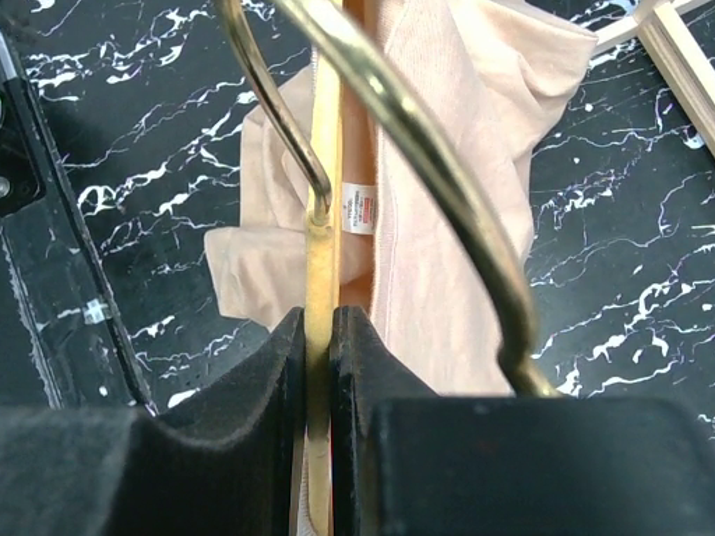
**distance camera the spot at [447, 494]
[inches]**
1.3 in

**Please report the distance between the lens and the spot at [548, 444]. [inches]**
1.3 in

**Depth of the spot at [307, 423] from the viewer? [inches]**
5.2 in

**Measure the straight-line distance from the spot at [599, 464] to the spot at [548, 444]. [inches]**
0.1 in

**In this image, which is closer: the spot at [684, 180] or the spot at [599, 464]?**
the spot at [599, 464]

